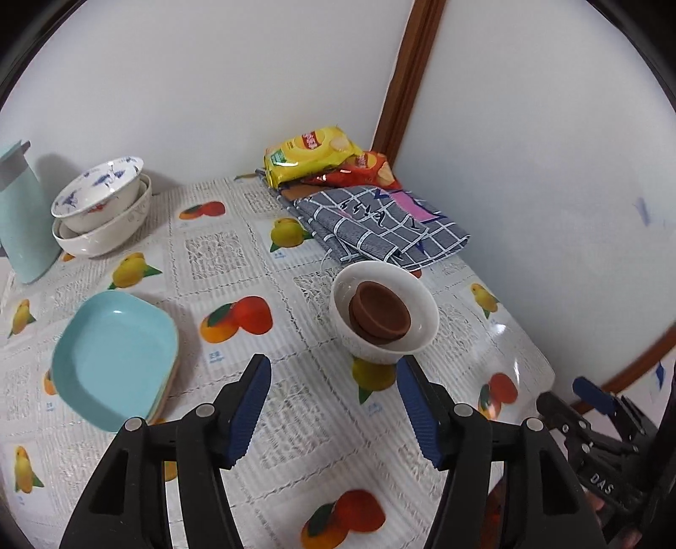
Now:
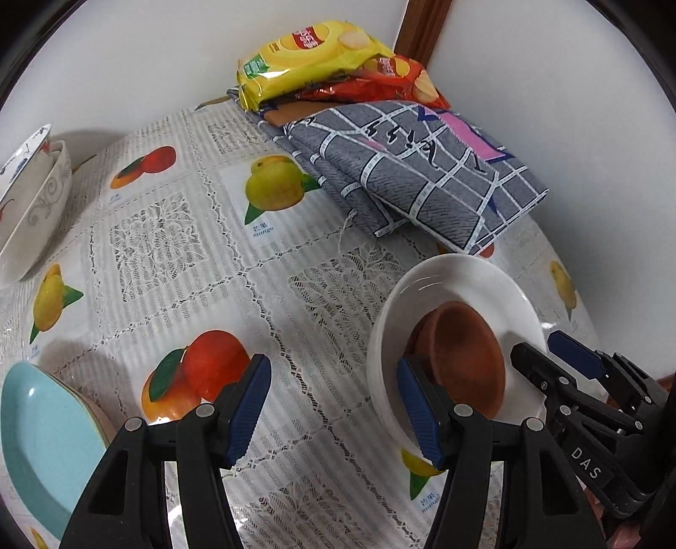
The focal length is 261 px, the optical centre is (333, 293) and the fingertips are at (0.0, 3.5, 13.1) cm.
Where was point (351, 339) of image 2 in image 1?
[324, 308]
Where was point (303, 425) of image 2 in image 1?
[294, 348]
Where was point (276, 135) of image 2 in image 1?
[289, 206]
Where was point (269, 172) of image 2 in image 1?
[284, 227]
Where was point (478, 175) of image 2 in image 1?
[412, 230]
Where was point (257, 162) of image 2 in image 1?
[277, 220]
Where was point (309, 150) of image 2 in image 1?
[307, 216]
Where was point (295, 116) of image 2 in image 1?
[300, 195]
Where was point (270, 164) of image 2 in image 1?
[285, 223]
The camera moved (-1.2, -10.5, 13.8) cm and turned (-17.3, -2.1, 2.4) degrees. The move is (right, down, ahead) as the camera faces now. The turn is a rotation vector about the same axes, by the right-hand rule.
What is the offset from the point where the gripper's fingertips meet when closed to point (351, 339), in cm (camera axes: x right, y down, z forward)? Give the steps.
In image 1: (324, 308)
Lens distortion: small
Without the rotation = (324, 308) rotated by (17.3, 2.1, -2.4) degrees = (332, 228)
Parallax in y = 228 - 339 = -111 px
Pixels from centre = 228 - 293 = -65 px
Depth = (focal length * move down - pixels from centre * move ahead) / parallax = (261 * (-10.5) - (-65) * 13.8) / (-111) = (-2740.5 - (-897)) / (-111) = -1843.5 / (-111) = 16.6 cm
Right of the camera = (x - centre x) * depth / focal length = (351 - 333) * 16.6 / 261 = 1.1 cm
Down from the camera = (y - centre y) * depth / focal length = (339 - 293) * 16.6 / 261 = 2.9 cm
Offset = (right, down, depth) - fingertips = (1.1, 2.9, 16.6) - (0.0, 3.5, 13.1) = (1.1, -0.6, 3.5) cm
Would closing now pinch that exact spot? no
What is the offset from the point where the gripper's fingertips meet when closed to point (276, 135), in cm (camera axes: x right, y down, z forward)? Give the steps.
In image 1: (289, 206)
Lens distortion: too large to triangulate
Depth by eye ~ 23.1 cm
Right of the camera ~ -5.9 cm
Down from the camera ~ -16.5 cm
Offset = (right, down, depth) - fingertips = (-5.9, -16.5, 23.1) - (0.0, 3.5, 13.1) = (-5.9, -20.0, 10.0) cm
Would closing now pinch that exact spot? no
